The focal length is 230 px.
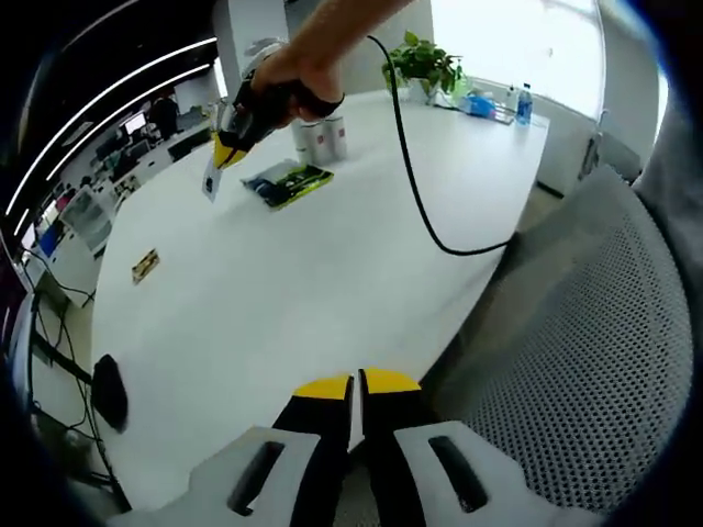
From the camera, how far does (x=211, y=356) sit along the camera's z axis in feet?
0.561

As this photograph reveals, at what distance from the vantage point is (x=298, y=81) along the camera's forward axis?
0.585 ft

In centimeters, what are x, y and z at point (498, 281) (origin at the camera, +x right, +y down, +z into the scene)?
(13.9, 1.7, 19.6)

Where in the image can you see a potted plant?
(423,66)

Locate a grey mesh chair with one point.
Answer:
(571, 362)

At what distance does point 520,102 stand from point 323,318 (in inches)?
43.73

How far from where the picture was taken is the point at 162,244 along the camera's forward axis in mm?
302

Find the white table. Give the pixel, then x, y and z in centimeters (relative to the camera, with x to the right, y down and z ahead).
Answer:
[330, 286], at (-2.4, 2.0, 21.4)

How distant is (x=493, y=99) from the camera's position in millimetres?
1064

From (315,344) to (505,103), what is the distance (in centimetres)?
170.0

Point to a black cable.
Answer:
(422,209)

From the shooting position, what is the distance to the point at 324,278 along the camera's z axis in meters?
0.221

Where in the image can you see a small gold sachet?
(145, 265)

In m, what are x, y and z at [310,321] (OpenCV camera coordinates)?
(-0.038, 0.049, 0.191)

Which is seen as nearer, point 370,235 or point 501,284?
point 501,284

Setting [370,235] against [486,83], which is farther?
[486,83]

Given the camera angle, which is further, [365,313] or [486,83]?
[486,83]

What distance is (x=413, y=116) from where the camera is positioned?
2.088 ft

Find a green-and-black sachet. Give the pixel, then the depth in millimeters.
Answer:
(288, 184), 349 millimeters

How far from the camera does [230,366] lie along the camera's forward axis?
165 mm

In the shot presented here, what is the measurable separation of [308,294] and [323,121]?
0.306 m

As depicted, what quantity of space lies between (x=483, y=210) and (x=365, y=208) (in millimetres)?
160

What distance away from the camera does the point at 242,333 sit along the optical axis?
18.7 cm
